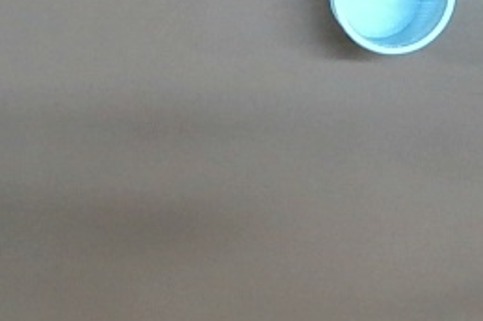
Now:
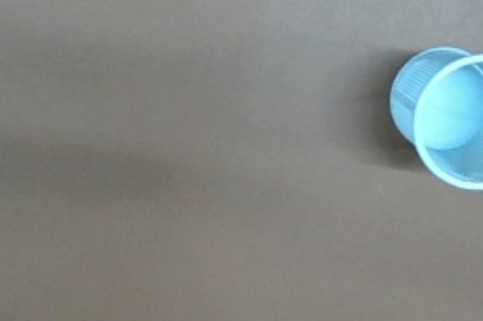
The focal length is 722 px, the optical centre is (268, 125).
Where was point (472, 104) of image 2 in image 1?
out of view
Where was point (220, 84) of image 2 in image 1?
[178, 2]
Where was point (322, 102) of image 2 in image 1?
[270, 8]
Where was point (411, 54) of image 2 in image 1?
out of view
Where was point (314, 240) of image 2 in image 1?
[279, 133]
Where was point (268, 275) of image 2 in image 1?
[242, 170]
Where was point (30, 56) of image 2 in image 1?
out of view
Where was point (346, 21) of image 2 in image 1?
out of view
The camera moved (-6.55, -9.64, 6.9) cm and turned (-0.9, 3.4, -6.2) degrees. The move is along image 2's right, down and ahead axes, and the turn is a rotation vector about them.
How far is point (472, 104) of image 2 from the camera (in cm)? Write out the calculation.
In image 1: out of view, so can't triangulate
Depth ~ 55.3 cm
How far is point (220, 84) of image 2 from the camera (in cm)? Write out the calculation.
In image 1: (178, 2)
Lens distortion: small
With the camera's turn undone = (178, 2) rotated by (0.9, -3.4, 6.2) degrees = (149, -22)
Parallax in y = -22 - 84 = -106 px
Pixels from centre = -22 - 125 = -147 px
Depth = (focal length * move down - pixels from centre * move ahead) / parallax = (722 * (-9.64) - (-147) * 6.9) / (-106) = (-6960.08 - (-1014.3)) / (-106) = -5945.78 / (-106) = 56.1 cm
